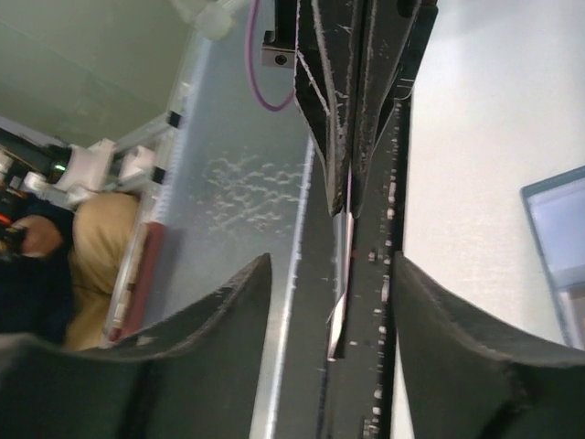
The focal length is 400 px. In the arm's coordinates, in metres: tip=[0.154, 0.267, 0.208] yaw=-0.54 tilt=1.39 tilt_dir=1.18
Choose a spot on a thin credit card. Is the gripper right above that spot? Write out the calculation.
Thin credit card: at (339, 311)
Where the gripper would land: (496, 333)
Error right in the image ≈ -0.145 m
Error up in the image ≈ 0.036 m
Image right, in the arm's axes = (cos(yaw), sin(yaw)) = (cos(-0.54), sin(-0.54)) = (0.858, -0.514)
Image up, in the arm's axes = (-sin(yaw), cos(yaw)) = (0.514, 0.858)
Move = error right × image right + error up × image up = -0.145 × (0.858, -0.514) + 0.036 × (0.514, 0.858) = (-0.106, 0.105) m
New position = tip + move = (0.154, 0.267) + (-0.106, 0.105) = (0.048, 0.372) m
Length of the move = √((-0.106)² + 0.105²) = 0.149 m
Lined up (within 0.02 m)? 0.149 ≥ 0.02, so no
